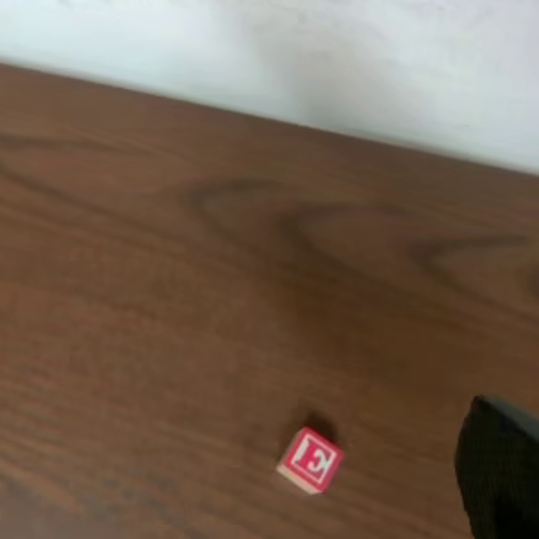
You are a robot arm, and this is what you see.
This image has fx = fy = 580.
1. How wide do my fingers need to spread to hold the red-faced cube (meters)? Tell me briefly.
Around 0.032 metres across.
